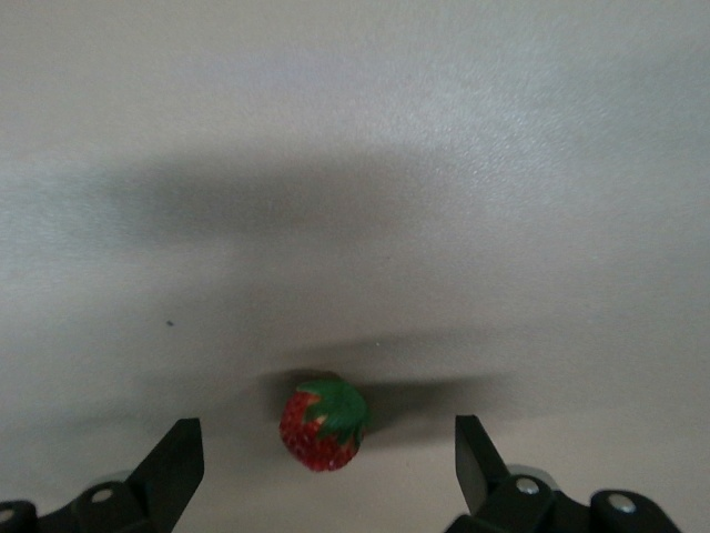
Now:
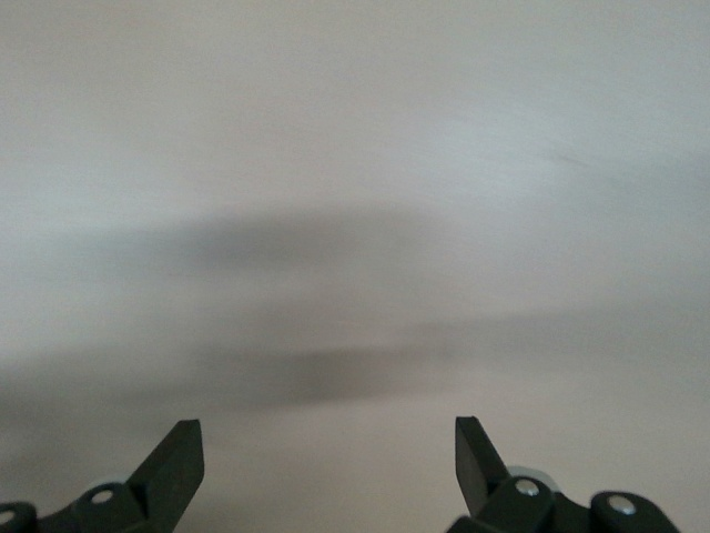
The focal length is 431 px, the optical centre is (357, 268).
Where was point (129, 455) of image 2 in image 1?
out of view
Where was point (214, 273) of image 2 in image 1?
out of view
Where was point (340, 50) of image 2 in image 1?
out of view
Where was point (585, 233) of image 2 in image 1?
[199, 395]
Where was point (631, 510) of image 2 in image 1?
on the gripper
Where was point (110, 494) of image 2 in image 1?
on the gripper
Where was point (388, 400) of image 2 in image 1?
out of view
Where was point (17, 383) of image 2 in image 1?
out of view
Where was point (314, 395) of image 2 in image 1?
out of view
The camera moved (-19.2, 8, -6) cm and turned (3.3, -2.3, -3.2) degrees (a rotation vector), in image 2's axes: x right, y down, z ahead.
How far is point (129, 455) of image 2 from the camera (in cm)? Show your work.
Same point in image 1: out of view, so can't triangulate
Estimated depth ≈ 28.5 cm
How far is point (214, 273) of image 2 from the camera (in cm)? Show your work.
Same point in image 1: out of view, so can't triangulate
Estimated depth ≈ 26.1 cm
